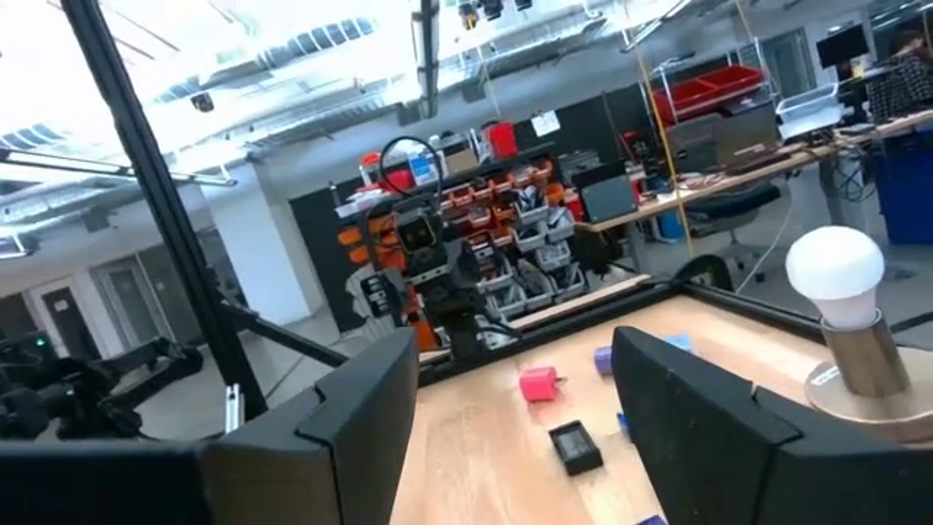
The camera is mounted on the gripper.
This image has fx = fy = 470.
- For alignment with the bulb at (834, 255), what lateral step should the arm take?
- 0.250 m to the right
- Compute the depth of the bulb at (834, 255) in camera coordinates.
- 0.334 m
